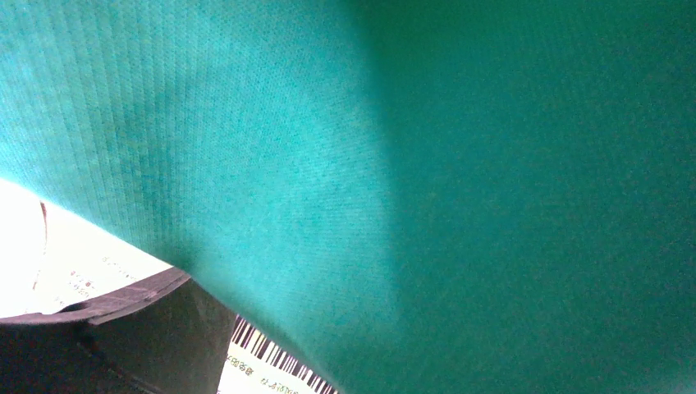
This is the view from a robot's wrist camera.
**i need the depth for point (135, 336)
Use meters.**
About 0.073 meters

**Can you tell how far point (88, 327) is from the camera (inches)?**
About 2.4 inches

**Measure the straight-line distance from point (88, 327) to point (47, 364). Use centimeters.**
About 0.7 centimeters

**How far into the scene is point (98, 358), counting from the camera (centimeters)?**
About 6.2 centimeters

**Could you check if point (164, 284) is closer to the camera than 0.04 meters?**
No

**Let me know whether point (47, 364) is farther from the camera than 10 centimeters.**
No

